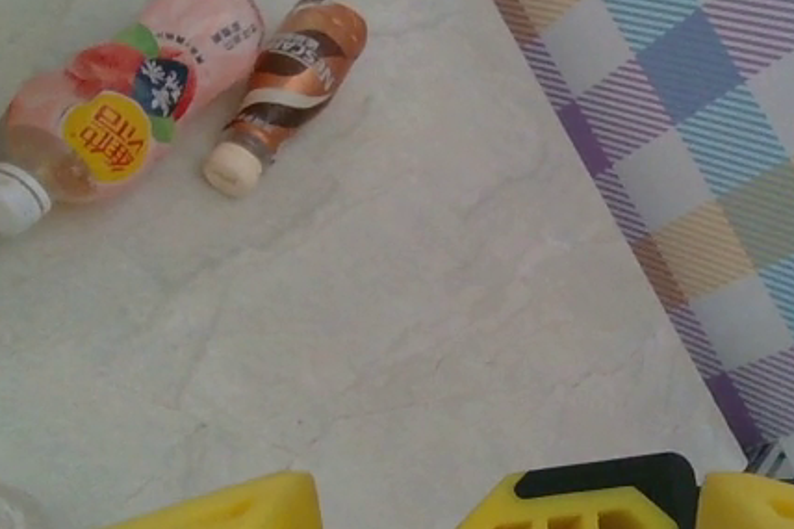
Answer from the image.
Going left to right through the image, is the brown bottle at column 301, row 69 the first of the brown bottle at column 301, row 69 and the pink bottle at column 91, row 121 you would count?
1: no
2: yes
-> 1
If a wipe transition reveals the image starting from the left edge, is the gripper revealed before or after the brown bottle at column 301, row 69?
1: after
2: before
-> 1
